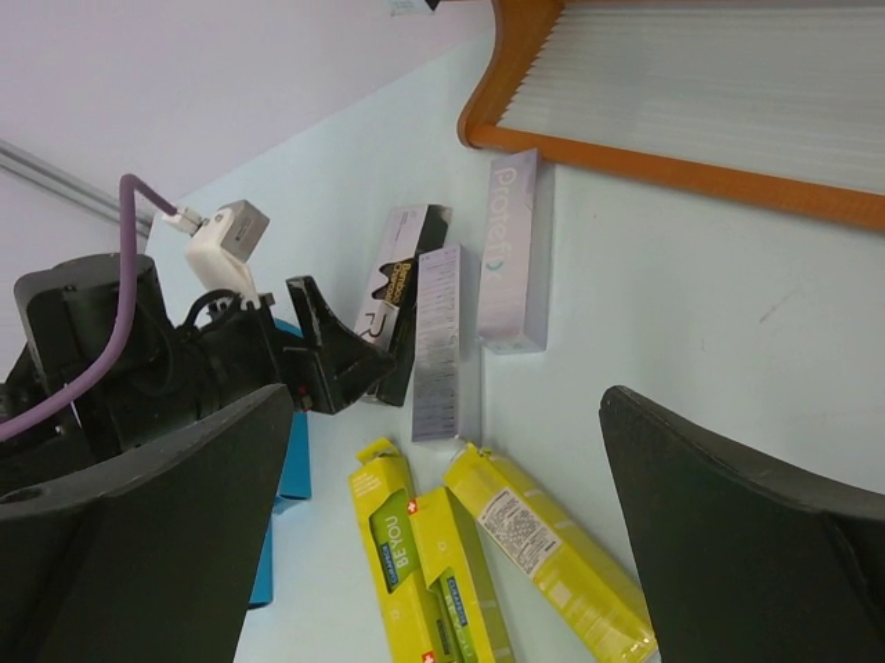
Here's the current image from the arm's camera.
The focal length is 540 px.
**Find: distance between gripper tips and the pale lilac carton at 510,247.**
29.7 cm

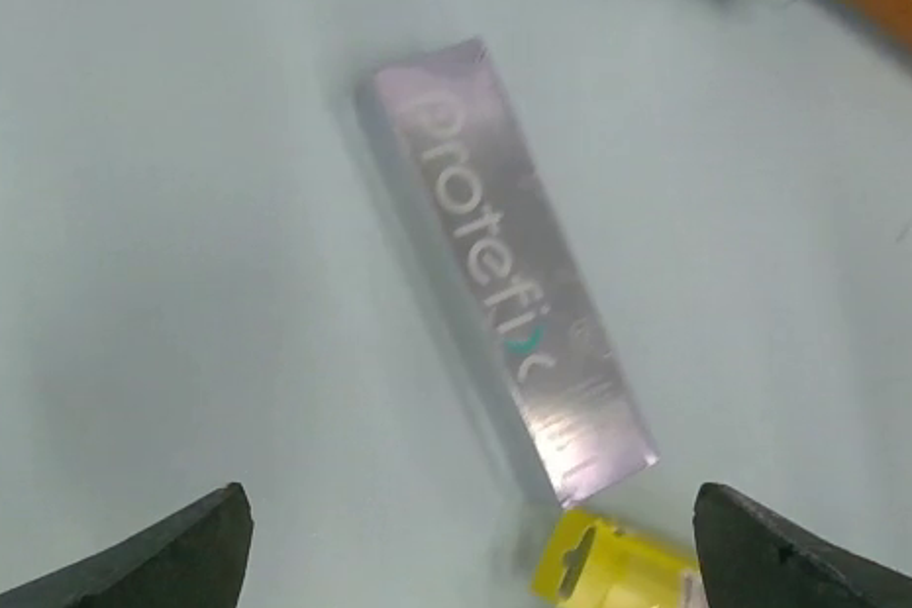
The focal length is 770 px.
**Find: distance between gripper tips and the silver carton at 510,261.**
14.6 cm

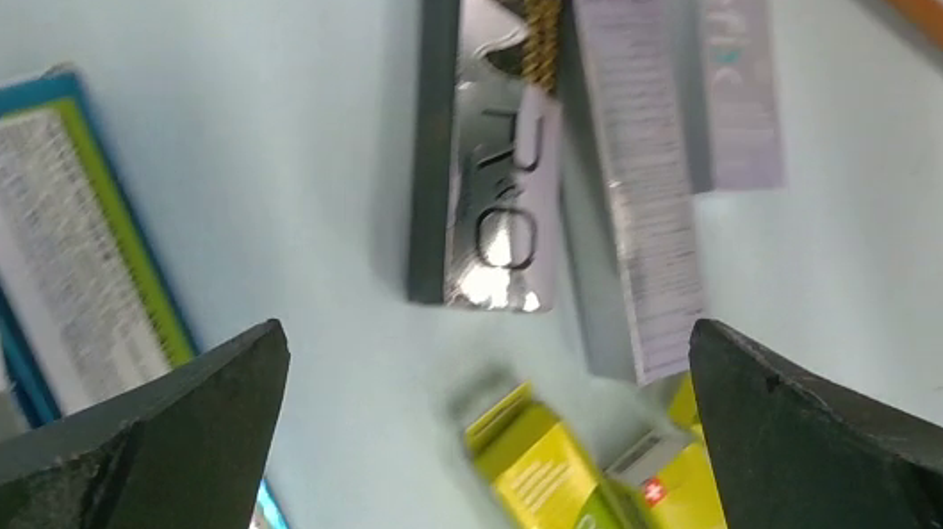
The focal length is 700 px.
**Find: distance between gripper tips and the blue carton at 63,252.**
13.7 cm

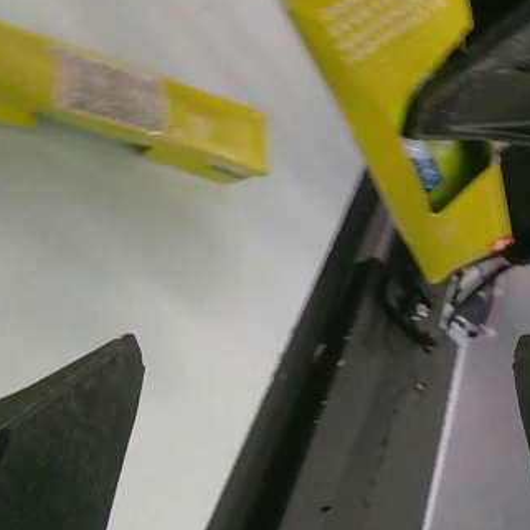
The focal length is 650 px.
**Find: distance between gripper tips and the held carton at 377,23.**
7.4 cm

